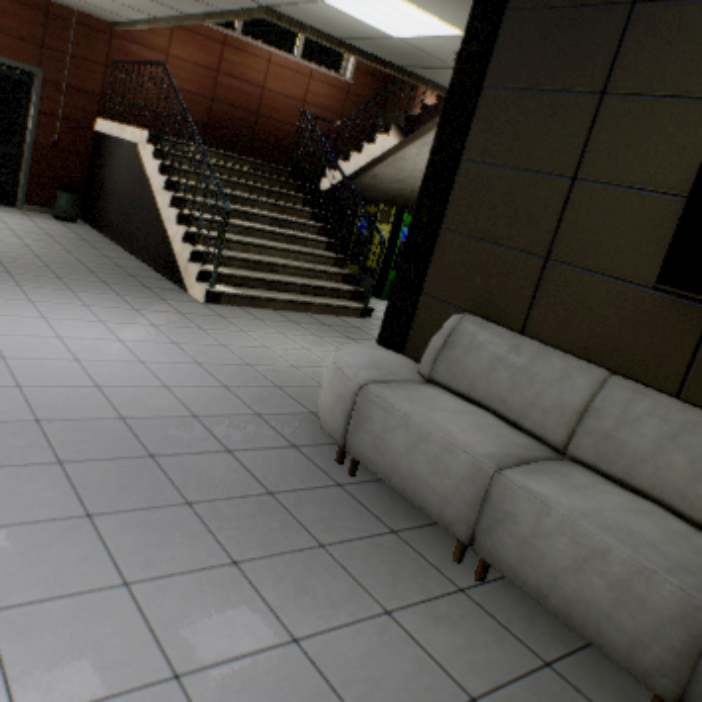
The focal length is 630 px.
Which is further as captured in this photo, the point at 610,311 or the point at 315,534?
the point at 610,311

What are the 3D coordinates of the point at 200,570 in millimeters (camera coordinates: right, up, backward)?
(-654, -944, -2725)

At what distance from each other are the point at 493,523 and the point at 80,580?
74.2 inches

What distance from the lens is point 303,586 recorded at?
2.82 metres

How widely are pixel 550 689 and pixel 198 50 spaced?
11.4 metres

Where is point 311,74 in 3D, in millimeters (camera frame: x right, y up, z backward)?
(-829, 5629, -12678)

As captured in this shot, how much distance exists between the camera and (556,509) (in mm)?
2919

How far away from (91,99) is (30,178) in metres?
1.68

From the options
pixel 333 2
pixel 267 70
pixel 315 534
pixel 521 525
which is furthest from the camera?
pixel 267 70

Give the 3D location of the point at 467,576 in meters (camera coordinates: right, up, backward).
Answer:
(0.58, -1.14, -3.28)

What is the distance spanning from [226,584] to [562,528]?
149cm

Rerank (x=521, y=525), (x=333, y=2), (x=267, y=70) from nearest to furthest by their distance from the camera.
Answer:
(x=521, y=525)
(x=333, y=2)
(x=267, y=70)

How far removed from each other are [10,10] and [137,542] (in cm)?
975

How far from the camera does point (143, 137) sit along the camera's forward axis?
893cm

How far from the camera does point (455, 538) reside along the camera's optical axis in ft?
11.9

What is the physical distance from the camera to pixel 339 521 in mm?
3451

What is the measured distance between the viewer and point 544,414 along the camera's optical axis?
366cm

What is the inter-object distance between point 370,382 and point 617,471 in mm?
1469

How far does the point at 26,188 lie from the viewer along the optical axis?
1020 centimetres

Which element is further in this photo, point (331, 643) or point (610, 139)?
point (610, 139)

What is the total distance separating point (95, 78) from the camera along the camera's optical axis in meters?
10.3

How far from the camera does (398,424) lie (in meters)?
3.65

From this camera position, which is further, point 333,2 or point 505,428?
point 333,2
